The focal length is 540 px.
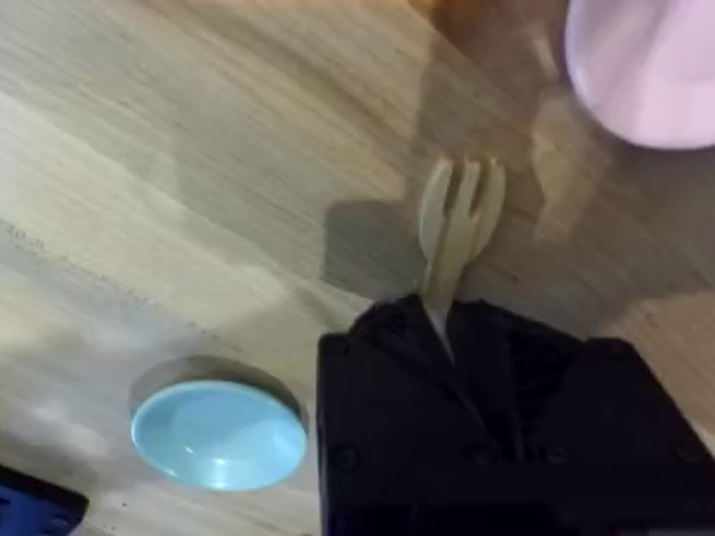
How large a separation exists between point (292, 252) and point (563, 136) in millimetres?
95

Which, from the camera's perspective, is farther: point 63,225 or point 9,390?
point 9,390

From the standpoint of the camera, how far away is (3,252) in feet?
0.611

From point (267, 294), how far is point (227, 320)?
2.2cm

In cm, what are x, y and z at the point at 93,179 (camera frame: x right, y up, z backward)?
(-8.6, 2.9, -17.1)

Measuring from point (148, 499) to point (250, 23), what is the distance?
255 mm

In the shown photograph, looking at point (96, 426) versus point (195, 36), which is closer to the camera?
point (195, 36)

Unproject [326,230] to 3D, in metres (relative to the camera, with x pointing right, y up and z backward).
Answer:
(-0.011, 0.013, -0.187)

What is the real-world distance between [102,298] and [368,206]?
0.108 m

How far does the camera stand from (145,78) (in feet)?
0.501

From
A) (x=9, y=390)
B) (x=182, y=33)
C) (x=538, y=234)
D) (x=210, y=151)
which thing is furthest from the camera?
(x=9, y=390)

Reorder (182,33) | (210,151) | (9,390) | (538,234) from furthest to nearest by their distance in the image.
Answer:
(9,390), (538,234), (210,151), (182,33)

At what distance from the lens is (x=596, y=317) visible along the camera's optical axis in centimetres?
21.8

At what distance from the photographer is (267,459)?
255 mm

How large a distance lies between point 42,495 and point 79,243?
0.167 meters

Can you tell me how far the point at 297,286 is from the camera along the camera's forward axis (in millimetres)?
202

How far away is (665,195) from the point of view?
0.610 feet

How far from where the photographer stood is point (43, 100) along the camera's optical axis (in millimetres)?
155

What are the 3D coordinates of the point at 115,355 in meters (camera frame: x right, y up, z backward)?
(-0.102, -0.037, -0.220)

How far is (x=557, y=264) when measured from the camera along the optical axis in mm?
201

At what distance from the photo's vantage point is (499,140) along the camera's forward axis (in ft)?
0.561

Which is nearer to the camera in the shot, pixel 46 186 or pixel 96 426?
pixel 46 186
